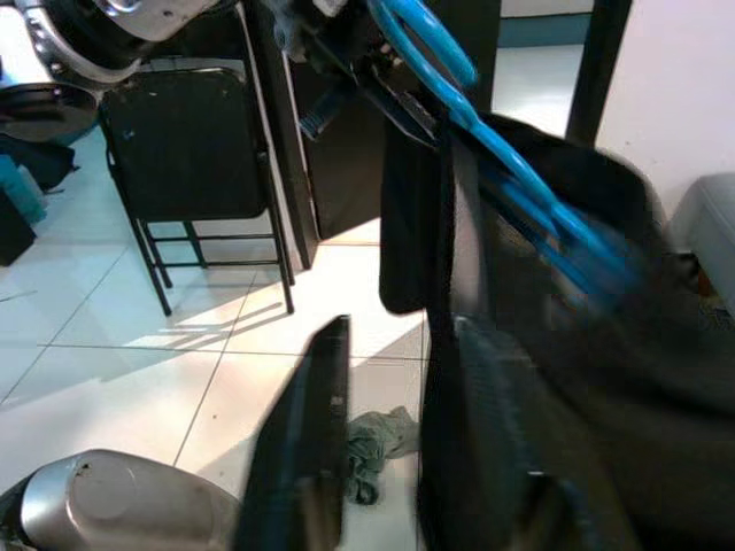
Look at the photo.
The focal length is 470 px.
Does pixel (87, 517) appear closer to the camera than pixel (250, 305) in this picture?
Yes.
Does pixel (612, 77) appear closer to the camera than pixel (507, 372) in this picture?
No.
Does pixel (157, 340) appear closer to the camera than pixel (239, 91) in this picture?
No.
